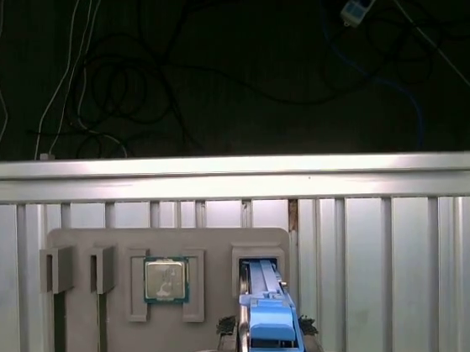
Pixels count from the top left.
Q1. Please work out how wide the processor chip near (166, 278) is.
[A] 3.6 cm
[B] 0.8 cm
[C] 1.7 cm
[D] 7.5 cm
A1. [A] 3.6 cm

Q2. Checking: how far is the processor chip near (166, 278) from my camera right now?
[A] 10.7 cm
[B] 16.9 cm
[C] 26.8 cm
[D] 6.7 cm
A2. [C] 26.8 cm

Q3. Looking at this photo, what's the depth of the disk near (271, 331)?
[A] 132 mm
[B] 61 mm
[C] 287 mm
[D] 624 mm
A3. [A] 132 mm

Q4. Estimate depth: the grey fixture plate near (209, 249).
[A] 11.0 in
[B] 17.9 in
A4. [A] 11.0 in

